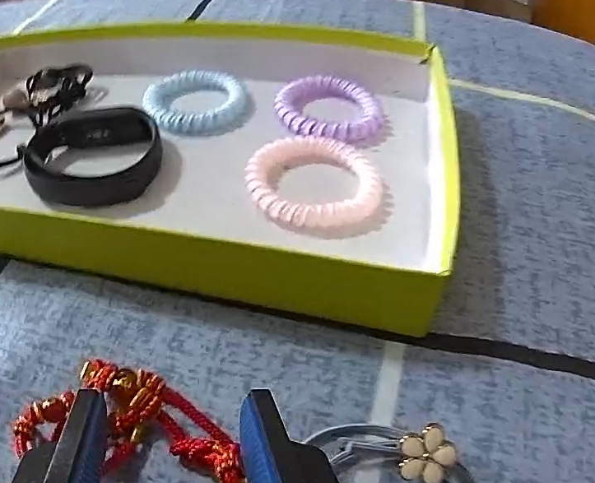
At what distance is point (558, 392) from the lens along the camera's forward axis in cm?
14.9

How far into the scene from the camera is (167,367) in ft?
0.503

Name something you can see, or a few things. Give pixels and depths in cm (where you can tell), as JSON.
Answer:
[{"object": "red knotted cord bracelet", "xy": [141, 397]}, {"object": "lime-green tray", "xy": [141, 267], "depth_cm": 16.4}, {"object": "cream flower", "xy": [425, 452], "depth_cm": 12.5}]

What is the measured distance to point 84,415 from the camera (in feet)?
0.308

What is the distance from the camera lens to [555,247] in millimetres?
192

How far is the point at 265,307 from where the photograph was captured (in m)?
0.169

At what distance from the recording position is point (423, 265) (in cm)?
18.1

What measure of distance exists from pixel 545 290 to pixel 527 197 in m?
0.051

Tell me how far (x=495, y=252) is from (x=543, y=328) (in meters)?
0.036

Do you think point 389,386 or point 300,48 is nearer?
point 389,386

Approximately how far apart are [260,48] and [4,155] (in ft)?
0.480

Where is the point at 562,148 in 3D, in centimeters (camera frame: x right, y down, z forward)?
(14.0, -4.9, 23.5)

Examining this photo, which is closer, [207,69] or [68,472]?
[68,472]

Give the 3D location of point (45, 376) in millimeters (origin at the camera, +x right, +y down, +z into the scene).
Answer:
(-81, 45, 147)

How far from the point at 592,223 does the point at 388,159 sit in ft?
0.327

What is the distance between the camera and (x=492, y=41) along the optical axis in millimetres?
309

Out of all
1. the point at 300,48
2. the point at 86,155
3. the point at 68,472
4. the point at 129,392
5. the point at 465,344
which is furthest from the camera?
the point at 300,48

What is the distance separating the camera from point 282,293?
15.8 cm
